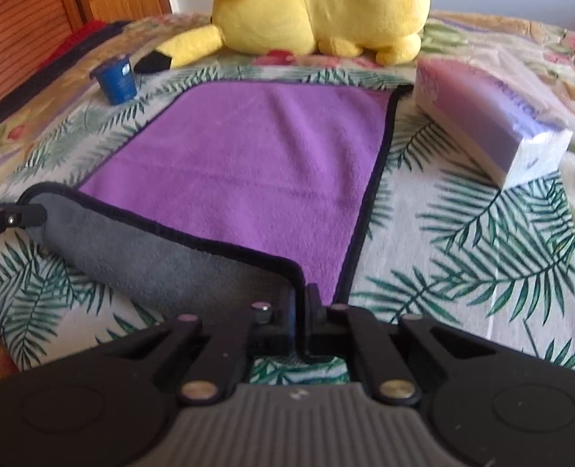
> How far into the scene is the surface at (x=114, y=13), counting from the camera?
1187 mm
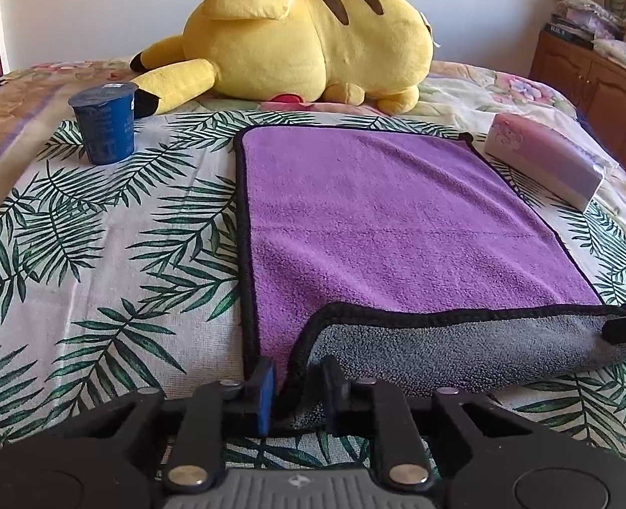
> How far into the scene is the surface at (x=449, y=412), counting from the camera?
81 mm
